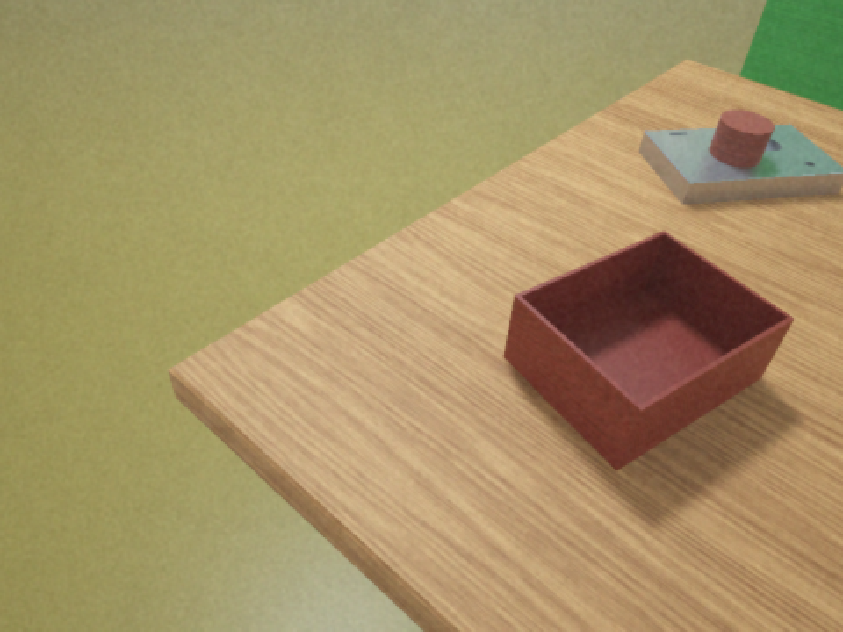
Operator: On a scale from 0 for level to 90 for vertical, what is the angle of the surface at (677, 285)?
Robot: 90°
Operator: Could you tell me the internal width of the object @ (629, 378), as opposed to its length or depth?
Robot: 0.096 m
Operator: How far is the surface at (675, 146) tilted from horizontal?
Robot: 0°
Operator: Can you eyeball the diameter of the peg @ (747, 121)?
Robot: 0.046 m
